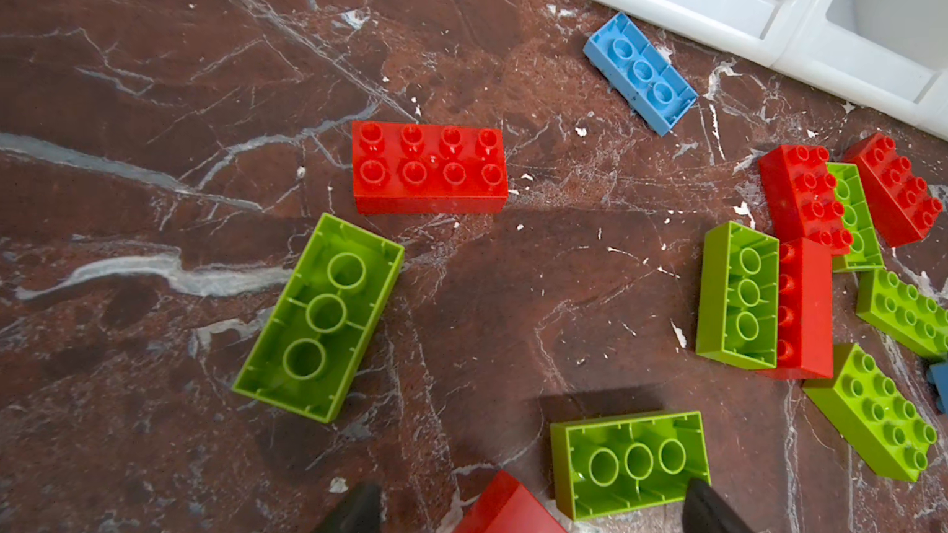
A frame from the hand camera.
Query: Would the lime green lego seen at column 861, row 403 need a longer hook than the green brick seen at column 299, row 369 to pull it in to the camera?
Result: yes
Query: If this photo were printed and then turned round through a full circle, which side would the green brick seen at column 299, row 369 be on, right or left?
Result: left
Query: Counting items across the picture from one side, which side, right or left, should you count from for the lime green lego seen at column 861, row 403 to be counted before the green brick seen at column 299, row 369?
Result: right
